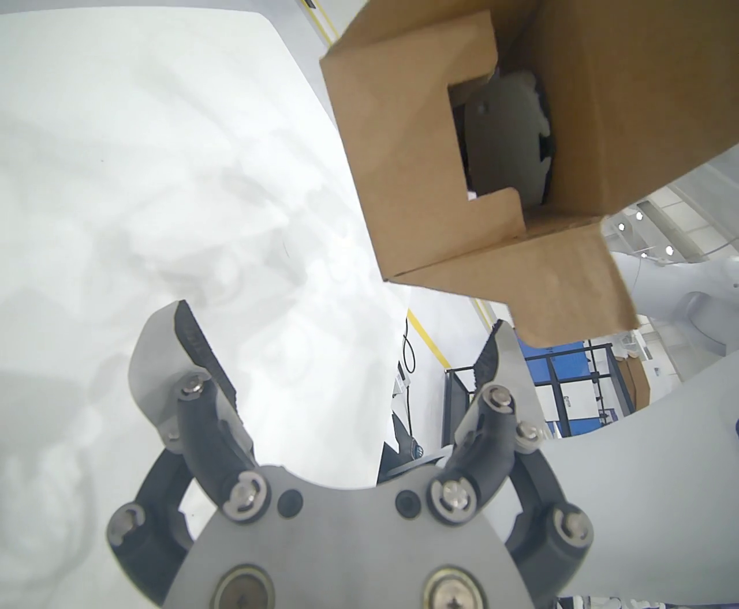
In this image, the depth of the surface at (x=566, y=126) is roughly 0.091 metres.
Relative to the surface at (x=169, y=357), the surface at (x=283, y=136) is further back by 0.321 metres.
The vector from the surface at (x=413, y=217) to the surface at (x=562, y=263) has a length of 0.051 metres.
The actual distance between the surface at (x=169, y=357) and the surface at (x=451, y=390) is close to 2.277 metres.
When the surface at (x=451, y=390) and the surface at (x=413, y=217) are compared by distance to the camera, the closer is the surface at (x=413, y=217).
The photo places the surface at (x=133, y=330) at a depth of 0.195 metres.
The real-world distance between the surface at (x=133, y=330) and the surface at (x=566, y=126) is approximately 0.270 metres.
